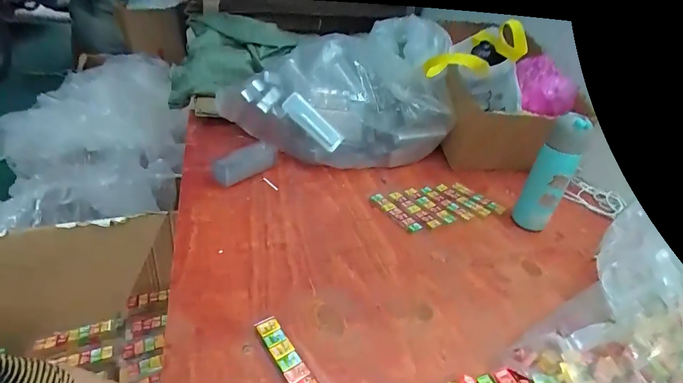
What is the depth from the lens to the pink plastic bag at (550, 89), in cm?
85.7
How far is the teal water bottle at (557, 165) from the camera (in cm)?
64.2
